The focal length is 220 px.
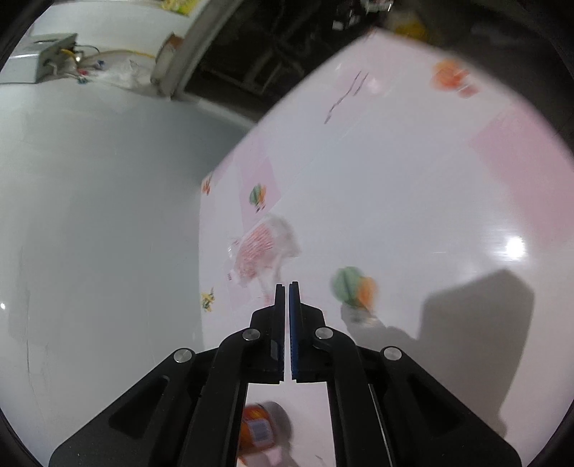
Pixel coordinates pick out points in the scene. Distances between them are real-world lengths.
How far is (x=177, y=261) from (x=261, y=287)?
317 mm

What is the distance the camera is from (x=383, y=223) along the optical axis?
6.38 inches

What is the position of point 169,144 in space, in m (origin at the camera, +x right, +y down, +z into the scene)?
(-0.401, -0.325, 0.650)

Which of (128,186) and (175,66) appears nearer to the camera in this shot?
(128,186)

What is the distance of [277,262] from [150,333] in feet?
1.10

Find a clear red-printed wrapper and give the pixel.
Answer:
(262, 253)

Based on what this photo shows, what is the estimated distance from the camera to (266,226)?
0.29 meters

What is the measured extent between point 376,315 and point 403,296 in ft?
0.09

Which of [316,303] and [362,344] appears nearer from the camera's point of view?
[362,344]

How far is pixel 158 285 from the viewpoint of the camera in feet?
1.42

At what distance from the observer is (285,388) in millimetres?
202

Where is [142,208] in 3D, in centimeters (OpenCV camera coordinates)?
(-37.0, -7.6, 48.8)

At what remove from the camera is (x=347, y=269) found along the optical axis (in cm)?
18.2

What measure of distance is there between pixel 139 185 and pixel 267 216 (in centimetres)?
44.9

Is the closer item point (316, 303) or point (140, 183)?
point (316, 303)

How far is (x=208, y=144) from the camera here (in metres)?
0.79

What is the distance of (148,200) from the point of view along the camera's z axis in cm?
51.1

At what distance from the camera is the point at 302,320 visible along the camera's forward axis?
91 millimetres
